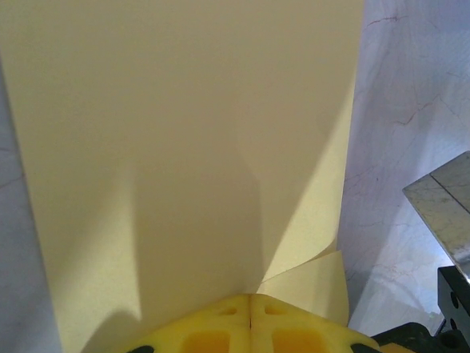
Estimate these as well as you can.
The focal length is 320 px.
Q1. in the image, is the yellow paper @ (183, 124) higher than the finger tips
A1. Yes.

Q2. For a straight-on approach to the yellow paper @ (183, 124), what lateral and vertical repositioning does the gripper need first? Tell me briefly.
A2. The offset is 15 millimetres left and 56 millimetres up.

